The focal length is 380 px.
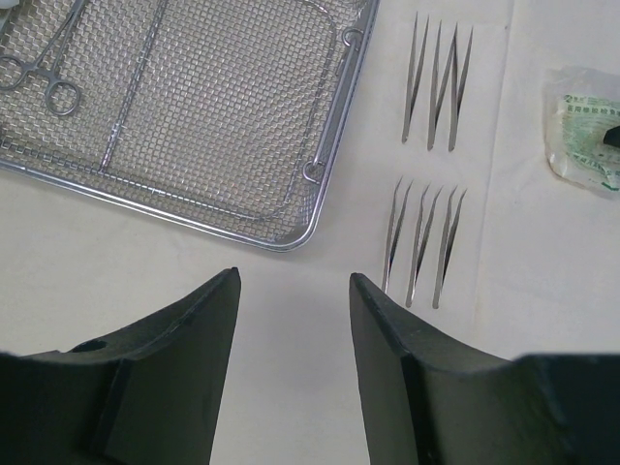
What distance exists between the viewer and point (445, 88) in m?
0.373

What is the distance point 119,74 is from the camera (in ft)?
1.023

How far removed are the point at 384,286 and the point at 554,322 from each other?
19.5 cm

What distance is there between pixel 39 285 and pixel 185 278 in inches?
4.37

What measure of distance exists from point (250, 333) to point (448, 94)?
0.297 meters

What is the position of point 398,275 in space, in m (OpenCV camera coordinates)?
(0.085, 0.038, 0.357)

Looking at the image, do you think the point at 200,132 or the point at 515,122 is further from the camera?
the point at 515,122

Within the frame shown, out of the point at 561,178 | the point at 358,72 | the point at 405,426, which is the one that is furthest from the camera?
the point at 561,178

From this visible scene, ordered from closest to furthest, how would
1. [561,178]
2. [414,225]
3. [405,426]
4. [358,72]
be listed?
[405,426]
[358,72]
[414,225]
[561,178]

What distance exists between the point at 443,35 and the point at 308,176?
8.91 inches

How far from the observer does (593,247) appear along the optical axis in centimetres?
40.5

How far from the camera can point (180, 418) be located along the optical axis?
86mm

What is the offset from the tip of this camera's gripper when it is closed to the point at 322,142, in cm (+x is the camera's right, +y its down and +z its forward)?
(1.6, -8.6, 13.2)

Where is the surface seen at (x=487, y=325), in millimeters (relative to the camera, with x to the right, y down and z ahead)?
(178, 91, 375)

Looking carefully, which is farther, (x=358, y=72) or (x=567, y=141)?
(x=567, y=141)

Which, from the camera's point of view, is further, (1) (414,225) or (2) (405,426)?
(1) (414,225)

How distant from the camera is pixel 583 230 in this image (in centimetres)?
40.3

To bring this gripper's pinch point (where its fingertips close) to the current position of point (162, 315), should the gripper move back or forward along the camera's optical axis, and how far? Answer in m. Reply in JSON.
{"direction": "back", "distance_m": 0.052}

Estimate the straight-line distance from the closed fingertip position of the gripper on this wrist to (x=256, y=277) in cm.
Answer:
18.6

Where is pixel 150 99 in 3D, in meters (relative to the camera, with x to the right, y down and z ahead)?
(-0.133, -0.114, 0.317)

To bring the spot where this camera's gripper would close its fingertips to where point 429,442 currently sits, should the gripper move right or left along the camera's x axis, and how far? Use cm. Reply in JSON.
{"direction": "right", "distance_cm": 2.6}

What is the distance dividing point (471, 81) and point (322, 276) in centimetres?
24.8

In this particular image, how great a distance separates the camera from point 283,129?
33.9cm

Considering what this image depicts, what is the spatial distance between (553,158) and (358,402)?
318mm

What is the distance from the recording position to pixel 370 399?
10.3cm

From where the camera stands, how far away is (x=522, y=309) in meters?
0.384

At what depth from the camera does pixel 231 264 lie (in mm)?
326
